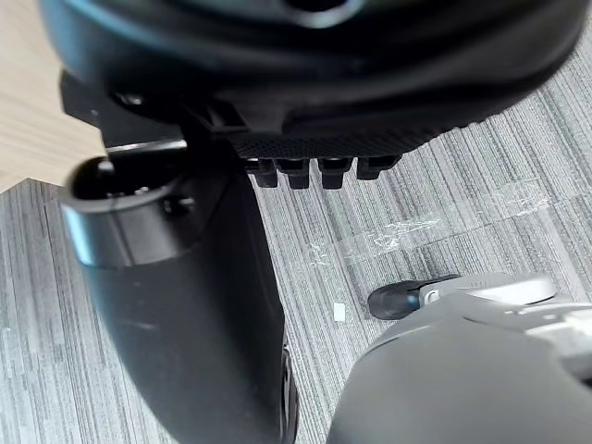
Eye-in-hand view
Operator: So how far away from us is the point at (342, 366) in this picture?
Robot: About 0.581 meters.
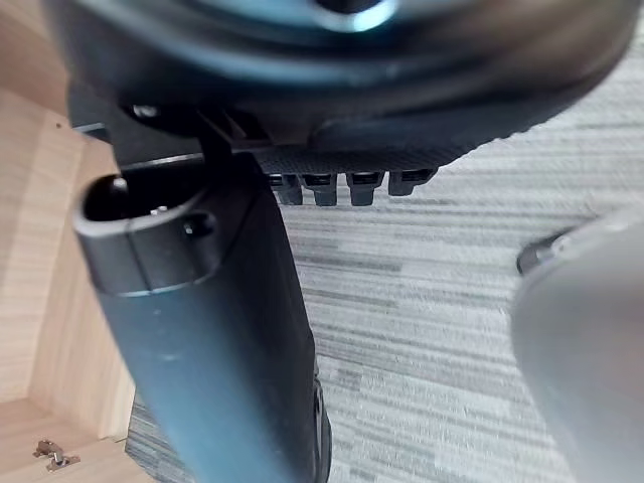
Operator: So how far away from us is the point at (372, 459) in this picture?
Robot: About 0.540 meters.
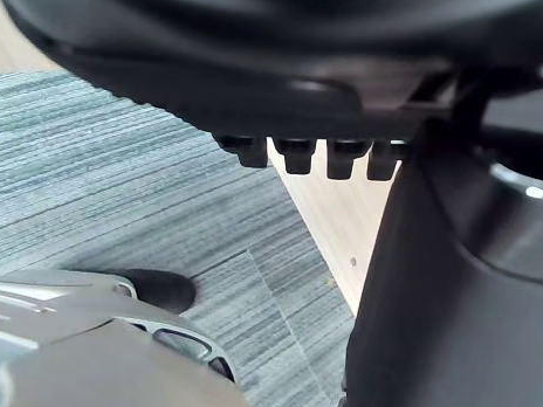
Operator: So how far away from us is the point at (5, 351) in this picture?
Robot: About 0.125 meters.
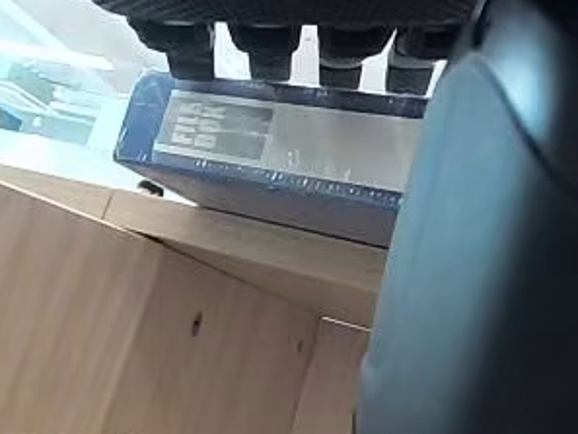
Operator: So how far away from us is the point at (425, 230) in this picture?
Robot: About 0.064 meters.
